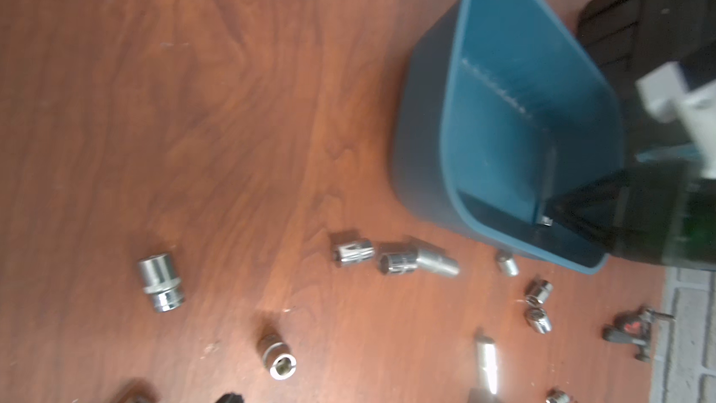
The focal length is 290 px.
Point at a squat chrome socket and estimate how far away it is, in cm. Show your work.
Location: (161, 281)
Edges: (151, 256), (171, 309)
Span in pixels = √((171 − 151)² + (309 − 256)²) = 57 px
Physical span ≈ 2.6 cm
Distance from the camera = focal length × physical span / span in pixels = 290 × 2.6 / 57 = 13.2 cm
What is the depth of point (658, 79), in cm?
21.9
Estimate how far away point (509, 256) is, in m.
0.285
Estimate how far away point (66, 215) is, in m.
0.131
